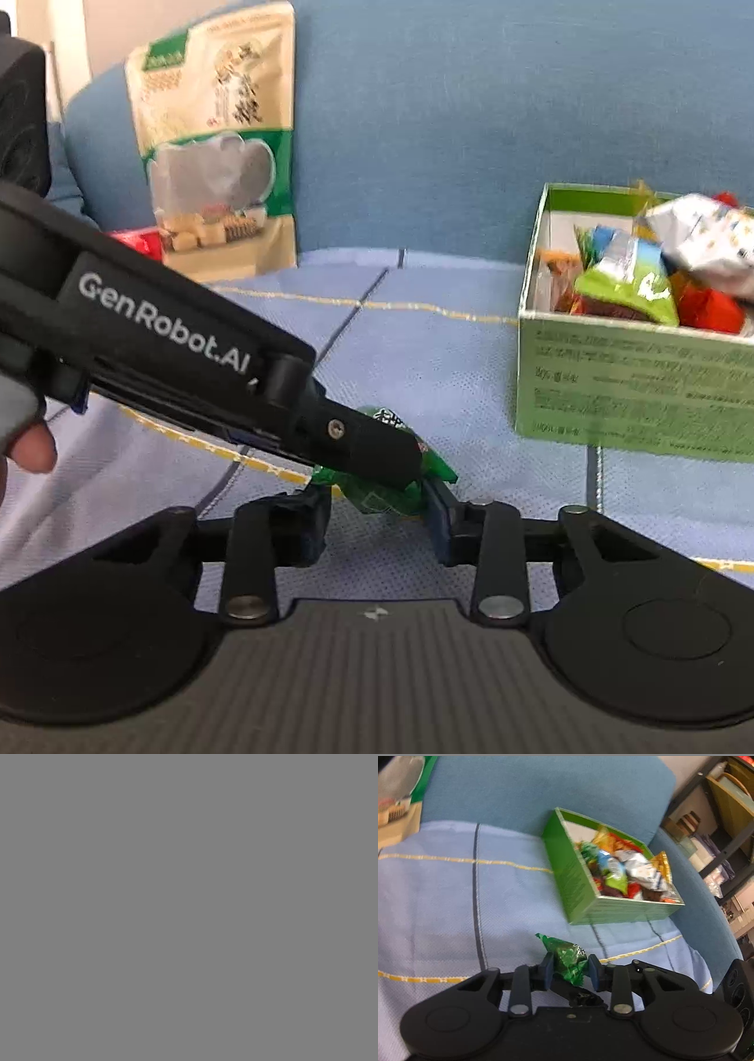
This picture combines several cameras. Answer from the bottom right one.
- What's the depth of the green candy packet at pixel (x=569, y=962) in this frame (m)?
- It's roughly 0.133 meters from the lens.
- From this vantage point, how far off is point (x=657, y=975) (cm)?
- I'd say 8.6 centimeters.
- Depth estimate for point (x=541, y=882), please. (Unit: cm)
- Its depth is about 24.6 centimeters.
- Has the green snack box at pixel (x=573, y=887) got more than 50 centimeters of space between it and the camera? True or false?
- false
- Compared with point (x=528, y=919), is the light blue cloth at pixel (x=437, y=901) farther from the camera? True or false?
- false
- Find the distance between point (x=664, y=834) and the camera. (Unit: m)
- 0.438 meters from the camera.
